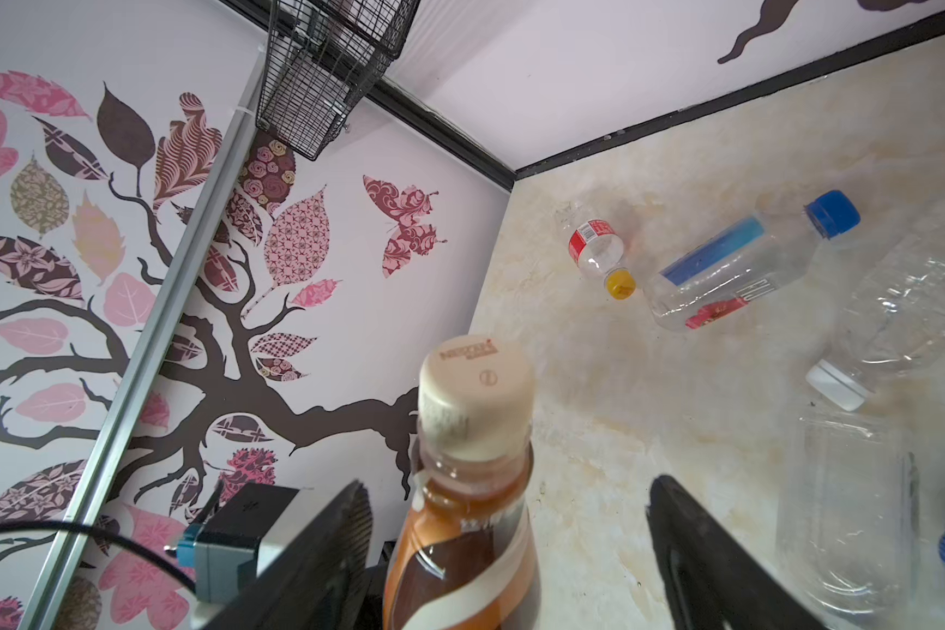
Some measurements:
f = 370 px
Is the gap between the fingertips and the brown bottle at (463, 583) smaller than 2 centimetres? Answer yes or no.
no
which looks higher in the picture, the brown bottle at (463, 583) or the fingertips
the fingertips
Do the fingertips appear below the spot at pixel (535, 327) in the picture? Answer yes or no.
yes
